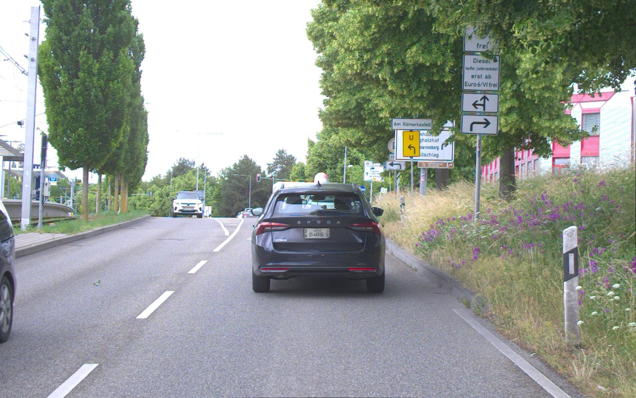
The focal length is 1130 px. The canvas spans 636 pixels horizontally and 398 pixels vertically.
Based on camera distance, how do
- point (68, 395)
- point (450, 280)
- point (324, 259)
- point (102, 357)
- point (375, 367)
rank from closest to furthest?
point (68, 395)
point (375, 367)
point (102, 357)
point (324, 259)
point (450, 280)

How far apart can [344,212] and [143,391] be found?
606 centimetres

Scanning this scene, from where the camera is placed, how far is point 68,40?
41939 mm

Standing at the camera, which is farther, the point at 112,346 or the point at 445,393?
the point at 112,346

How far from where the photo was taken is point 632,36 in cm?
1445

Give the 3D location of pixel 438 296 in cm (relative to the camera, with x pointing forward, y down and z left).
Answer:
(1498, 132, -162)

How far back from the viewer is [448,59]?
2641cm

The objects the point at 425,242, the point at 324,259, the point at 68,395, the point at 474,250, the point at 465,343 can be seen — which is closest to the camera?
the point at 68,395

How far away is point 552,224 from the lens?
1732 cm

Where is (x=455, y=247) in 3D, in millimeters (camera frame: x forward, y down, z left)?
(18229, 830, -2239)

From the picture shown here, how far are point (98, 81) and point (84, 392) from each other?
34.5 meters

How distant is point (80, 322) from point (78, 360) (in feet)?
7.95

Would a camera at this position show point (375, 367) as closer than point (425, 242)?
Yes

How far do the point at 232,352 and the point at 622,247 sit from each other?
5.06m

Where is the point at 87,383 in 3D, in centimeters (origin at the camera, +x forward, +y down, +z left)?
(848, 139, 170)

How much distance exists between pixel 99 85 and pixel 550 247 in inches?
1151

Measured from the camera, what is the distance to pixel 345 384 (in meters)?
8.38

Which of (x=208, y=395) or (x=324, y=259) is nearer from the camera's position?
(x=208, y=395)

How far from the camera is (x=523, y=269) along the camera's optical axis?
43.8 ft

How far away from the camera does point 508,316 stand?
1216 cm

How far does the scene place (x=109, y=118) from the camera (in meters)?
41.7

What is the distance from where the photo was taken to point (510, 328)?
37.5ft

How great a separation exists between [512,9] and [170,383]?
6707 millimetres
